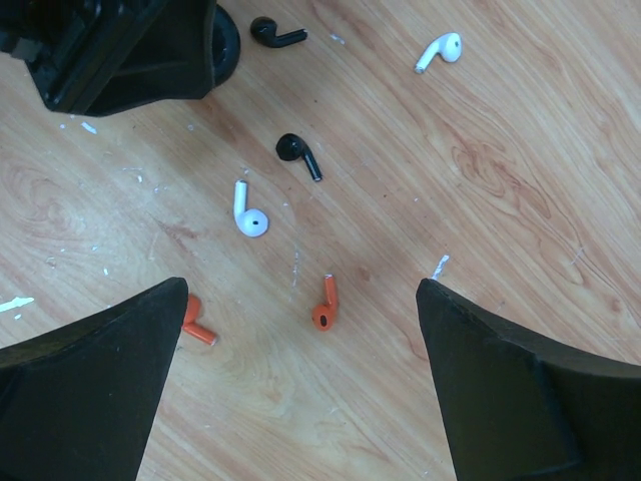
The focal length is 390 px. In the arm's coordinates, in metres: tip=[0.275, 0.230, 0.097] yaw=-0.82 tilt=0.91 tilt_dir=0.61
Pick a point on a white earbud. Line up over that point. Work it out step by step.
White earbud: pixel (252, 220)
Where the gripper would land: (281, 274)
Error right in the image ~ -0.017 m
Error up in the image ~ 0.031 m
Image right, in the arm's axes = (cos(yaw), sin(yaw)) = (cos(-0.82), sin(-0.82)) = (0.682, -0.731)
Image up, in the arm's axes = (-sin(yaw), cos(yaw)) = (0.731, 0.682)
Move = error right * image right + error up * image up = -0.017 * (0.682, -0.731) + 0.031 * (0.731, 0.682) = (0.011, 0.034) m
Goal = tip + move = (0.275, 0.230) + (0.011, 0.034) = (0.286, 0.264) m
Distance to move = sqrt(0.011**2 + 0.034**2) = 0.036 m
Already lined up (within 0.02 m)? 0.036 >= 0.02, so no
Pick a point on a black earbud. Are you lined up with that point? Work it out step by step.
Black earbud: pixel (263, 27)
Where the gripper would land: (281, 274)
Error right in the image ~ -0.012 m
Error up in the image ~ 0.141 m
Image right, in the arm's axes = (cos(yaw), sin(yaw)) = (cos(-0.82), sin(-0.82)) = (0.682, -0.731)
Image up, in the arm's axes = (-sin(yaw), cos(yaw)) = (0.731, 0.682)
Move = error right * image right + error up * image up = -0.012 * (0.682, -0.731) + 0.141 * (0.731, 0.682) = (0.095, 0.105) m
Goal = tip + move = (0.275, 0.230) + (0.095, 0.105) = (0.370, 0.335) m
Distance to move = sqrt(0.095**2 + 0.105**2) = 0.142 m
Lined up (within 0.02 m)? 0.142 >= 0.02, so no
